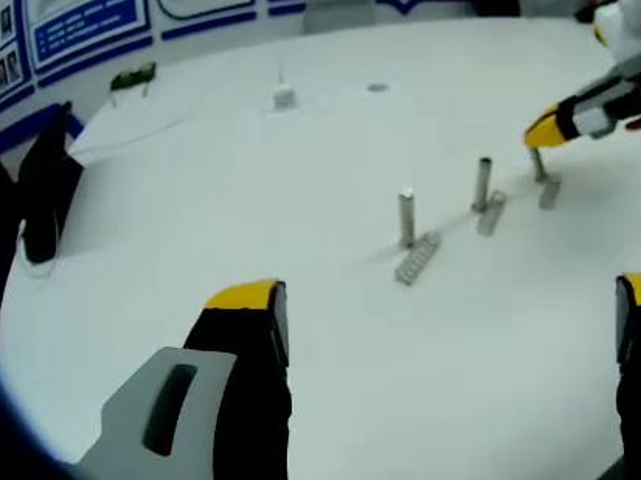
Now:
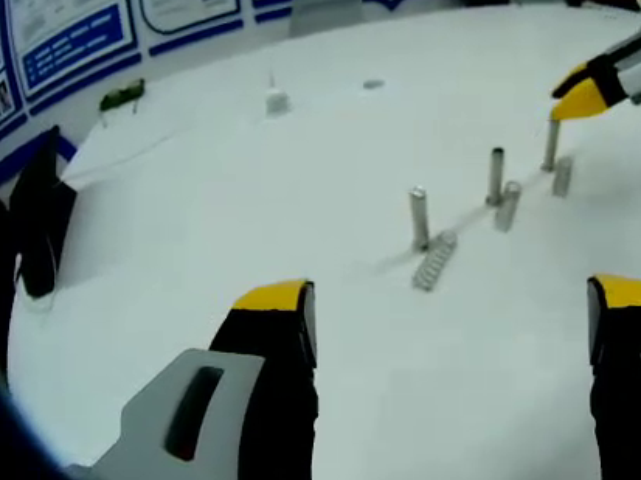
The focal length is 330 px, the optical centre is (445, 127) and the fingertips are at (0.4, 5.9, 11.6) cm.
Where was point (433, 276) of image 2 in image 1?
[414, 271]
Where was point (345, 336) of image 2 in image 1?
[328, 322]
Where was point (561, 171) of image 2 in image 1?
[549, 184]
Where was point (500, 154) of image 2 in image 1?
[488, 164]
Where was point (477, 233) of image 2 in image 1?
[460, 236]
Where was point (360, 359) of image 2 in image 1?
[340, 344]
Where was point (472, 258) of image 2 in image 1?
[455, 258]
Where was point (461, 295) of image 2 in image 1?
[443, 293]
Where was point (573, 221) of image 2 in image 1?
[557, 231]
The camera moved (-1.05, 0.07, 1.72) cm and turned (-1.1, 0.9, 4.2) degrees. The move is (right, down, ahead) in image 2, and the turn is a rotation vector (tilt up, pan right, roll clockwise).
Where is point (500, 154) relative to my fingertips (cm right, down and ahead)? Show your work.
Match in image 1: (488, 164)
Lens distortion: small
With the camera's turn undone = (488, 164) rotated by (1.1, -0.9, -4.2) degrees = (485, 154)
Parallax in x = 485 − 500 = -15 px
Pixels from centre = 485 − 445 = 40 px
Depth = (focal length × move right − pixels from centre × move ahead) / parallax = (330 × (-1.05) − 40 × 1.72) / (-15) = (-346.5 − 68.8) / (-15) = -415.3 / (-15) = 27.7 cm
Right of the camera = (x − centre x) × depth / focal length = (500 − 445) × 27.7 / 330 = 4.6 cm
Down from the camera = (y − centre y) × depth / focal length = (154 − 127) × 27.7 / 330 = 2.3 cm
Offset = (right, down, depth) − fingertips = (4.6, 2.3, 27.7) − (0.4, 5.9, 11.6) = (4.2, -3.6, 16.1) cm
Between the fingers? no
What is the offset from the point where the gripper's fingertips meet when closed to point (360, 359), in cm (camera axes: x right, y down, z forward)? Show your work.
Match in image 1: (340, 344)
Lens distortion: too large to triangulate
Depth by eye ≈ 16.7 cm
Right of the camera ≈ -5.4 cm
Down from the camera ≈ 14.7 cm
Offset = (right, down, depth) − fingertips = (-5.4, 14.7, 16.7) − (0.4, 5.9, 11.6) = (-5.8, 8.8, 5.1) cm
Between the fingers? no
